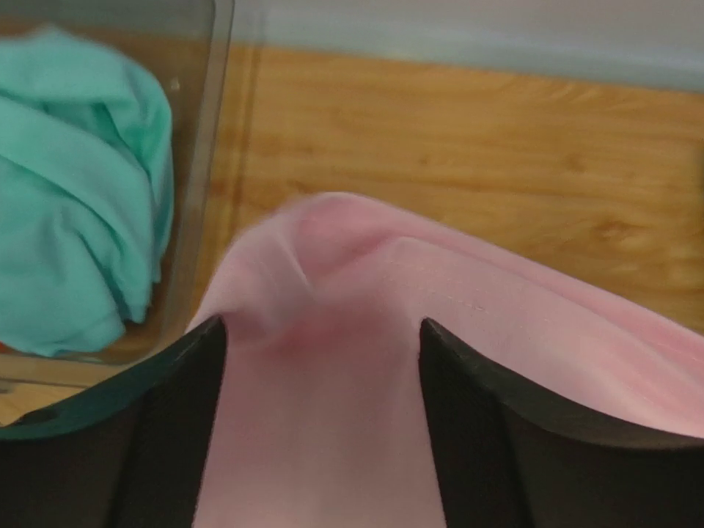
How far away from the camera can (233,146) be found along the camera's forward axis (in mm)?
442

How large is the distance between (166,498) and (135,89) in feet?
1.183

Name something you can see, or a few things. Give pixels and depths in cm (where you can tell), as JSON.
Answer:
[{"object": "light pink cotton t-shirt", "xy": [345, 286]}, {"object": "crumpled mint-green t-shirt", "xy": [36, 188], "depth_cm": 32.5}, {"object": "clear plastic bin", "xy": [191, 161]}]

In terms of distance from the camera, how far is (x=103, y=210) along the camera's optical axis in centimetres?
33.2

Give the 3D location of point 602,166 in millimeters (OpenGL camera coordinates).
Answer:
(264, 103, -517)

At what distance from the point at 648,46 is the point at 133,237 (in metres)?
0.497

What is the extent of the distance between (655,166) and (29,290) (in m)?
0.602

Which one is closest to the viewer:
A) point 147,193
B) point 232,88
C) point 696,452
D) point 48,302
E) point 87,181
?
point 696,452

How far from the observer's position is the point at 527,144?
19.91 inches

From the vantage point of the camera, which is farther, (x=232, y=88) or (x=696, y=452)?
(x=232, y=88)

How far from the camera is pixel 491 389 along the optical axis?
0.092 m

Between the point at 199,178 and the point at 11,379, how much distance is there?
0.744 ft

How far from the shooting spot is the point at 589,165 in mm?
515

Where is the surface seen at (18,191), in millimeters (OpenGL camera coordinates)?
(-236, 51, -321)

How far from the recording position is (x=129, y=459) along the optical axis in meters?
0.074

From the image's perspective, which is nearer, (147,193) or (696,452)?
(696,452)

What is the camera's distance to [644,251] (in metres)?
0.505

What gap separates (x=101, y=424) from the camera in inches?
2.68
